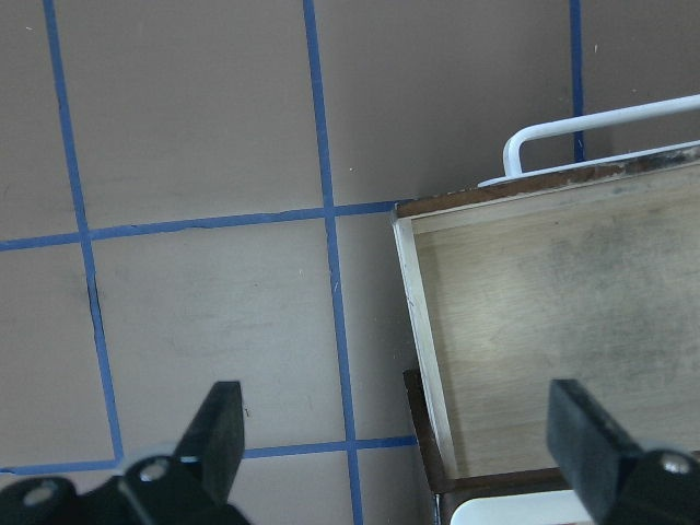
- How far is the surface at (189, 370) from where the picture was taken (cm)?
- Somewhere near 50.9 cm.
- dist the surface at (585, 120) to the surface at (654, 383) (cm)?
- Estimated: 19.9 cm.
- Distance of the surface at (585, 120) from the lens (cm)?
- 33.3 cm.
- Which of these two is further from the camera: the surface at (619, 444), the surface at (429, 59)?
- It's the surface at (429, 59).
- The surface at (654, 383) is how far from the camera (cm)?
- 37.4 cm from the camera.
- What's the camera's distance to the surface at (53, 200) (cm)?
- Somewhere near 49.1 cm.
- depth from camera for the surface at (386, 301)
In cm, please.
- 49.9 cm.
